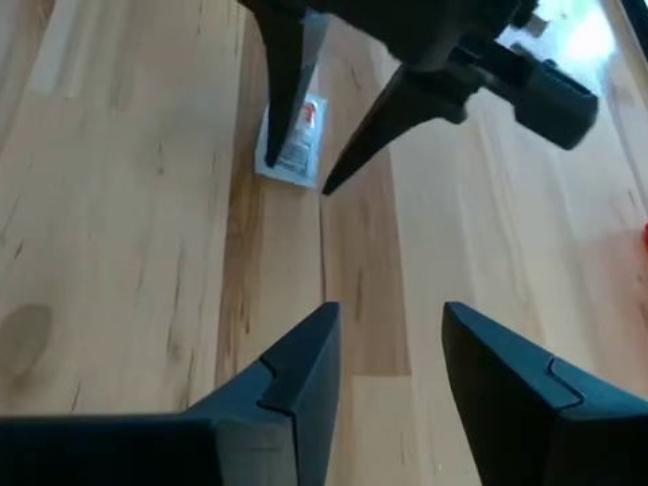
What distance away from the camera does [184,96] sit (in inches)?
8.65

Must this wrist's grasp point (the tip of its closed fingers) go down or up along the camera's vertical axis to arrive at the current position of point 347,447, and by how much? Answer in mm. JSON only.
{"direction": "down", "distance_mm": 70}

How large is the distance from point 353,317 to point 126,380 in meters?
0.097

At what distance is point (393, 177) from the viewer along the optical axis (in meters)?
0.245

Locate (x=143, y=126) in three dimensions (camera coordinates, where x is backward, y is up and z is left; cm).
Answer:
(-20.6, 5.3, 8.2)

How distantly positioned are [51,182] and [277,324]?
0.107 m

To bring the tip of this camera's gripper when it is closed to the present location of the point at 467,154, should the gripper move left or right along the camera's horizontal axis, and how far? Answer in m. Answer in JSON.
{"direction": "right", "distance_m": 0.073}

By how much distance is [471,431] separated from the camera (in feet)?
0.278

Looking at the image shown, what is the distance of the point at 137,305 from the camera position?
0.593ft

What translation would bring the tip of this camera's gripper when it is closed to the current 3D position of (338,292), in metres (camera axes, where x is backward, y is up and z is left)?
(-0.100, -0.005, 0.012)

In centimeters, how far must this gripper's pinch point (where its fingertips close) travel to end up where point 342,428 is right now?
10.4

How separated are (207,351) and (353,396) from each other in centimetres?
6.7

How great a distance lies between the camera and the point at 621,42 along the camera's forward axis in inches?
16.59

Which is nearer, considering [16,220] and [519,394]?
[519,394]

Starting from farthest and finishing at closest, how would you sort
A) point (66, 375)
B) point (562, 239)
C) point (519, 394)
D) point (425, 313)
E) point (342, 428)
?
1. point (562, 239)
2. point (425, 313)
3. point (342, 428)
4. point (66, 375)
5. point (519, 394)

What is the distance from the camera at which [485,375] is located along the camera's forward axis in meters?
0.078

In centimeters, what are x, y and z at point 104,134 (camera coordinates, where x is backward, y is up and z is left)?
(-19.8, 4.7, 9.5)

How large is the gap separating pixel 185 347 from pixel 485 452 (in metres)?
0.134

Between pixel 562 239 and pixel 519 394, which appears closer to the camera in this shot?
pixel 519 394

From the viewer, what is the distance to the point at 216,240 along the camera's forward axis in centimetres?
19.7

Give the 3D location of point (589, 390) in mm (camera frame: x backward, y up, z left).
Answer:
(-60, -21, -38)

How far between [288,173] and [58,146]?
9.8cm

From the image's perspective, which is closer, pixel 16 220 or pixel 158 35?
pixel 16 220

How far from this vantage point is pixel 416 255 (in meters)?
0.229

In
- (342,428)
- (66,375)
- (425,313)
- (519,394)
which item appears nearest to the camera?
(519,394)

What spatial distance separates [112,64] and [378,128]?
130 mm

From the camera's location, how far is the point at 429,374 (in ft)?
0.686
